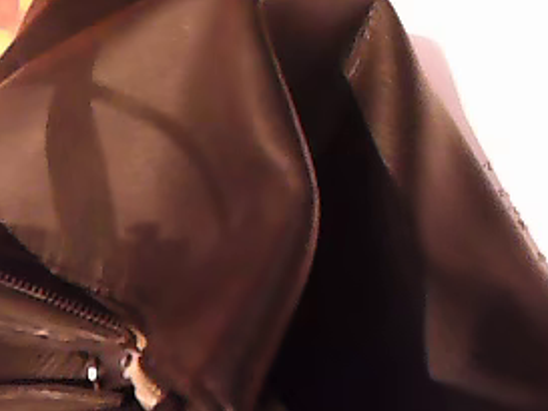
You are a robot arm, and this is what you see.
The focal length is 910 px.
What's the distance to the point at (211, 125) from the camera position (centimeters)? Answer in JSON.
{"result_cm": 18.2}
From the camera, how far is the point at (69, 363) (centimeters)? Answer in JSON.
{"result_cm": 19.3}
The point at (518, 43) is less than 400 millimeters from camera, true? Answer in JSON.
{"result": true}
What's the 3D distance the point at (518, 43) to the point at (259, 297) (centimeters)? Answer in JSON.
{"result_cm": 14.4}
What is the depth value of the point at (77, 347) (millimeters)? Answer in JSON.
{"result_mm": 187}
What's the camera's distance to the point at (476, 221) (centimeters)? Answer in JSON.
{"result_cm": 20.0}
